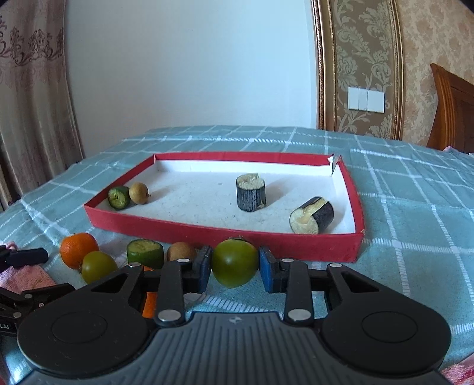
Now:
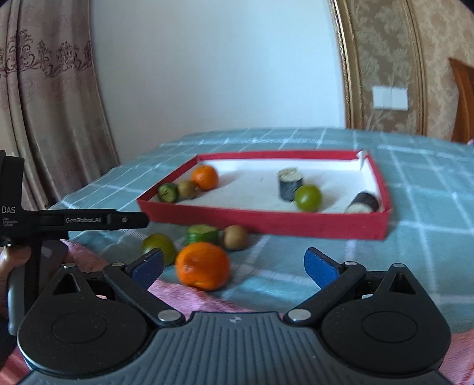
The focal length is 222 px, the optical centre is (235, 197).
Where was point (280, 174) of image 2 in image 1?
[239, 181]
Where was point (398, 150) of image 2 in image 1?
[373, 154]
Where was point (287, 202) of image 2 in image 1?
[245, 213]
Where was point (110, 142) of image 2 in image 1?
[76, 135]
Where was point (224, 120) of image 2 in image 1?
[191, 115]
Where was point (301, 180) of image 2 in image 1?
[263, 188]
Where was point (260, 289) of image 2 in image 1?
hidden
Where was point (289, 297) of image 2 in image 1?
hidden
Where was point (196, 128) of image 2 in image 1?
[162, 123]
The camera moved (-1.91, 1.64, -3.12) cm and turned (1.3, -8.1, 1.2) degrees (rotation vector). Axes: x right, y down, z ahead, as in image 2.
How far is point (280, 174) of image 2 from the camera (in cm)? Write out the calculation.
In image 1: (239, 181)
Lens distortion: small
Without the rotation = (239, 181) rotated by (-1.3, 8.1, -1.2) degrees = (270, 185)
Shift in y = 185 - 174 = 11 px
Pixels from centre = 185 - 197 = -12 px
Depth = (focal length * move down - pixels from centre * move ahead) / shift = (222 * 1.64 - (-12) * (-3.12)) / 11 = (364.08 - 37.44) / 11 = 326.64 / 11 = 29.7 cm
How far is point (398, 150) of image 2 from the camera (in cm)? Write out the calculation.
In image 1: (373, 154)
Lens distortion: too large to triangulate
Depth by eye ≈ 39.9 cm
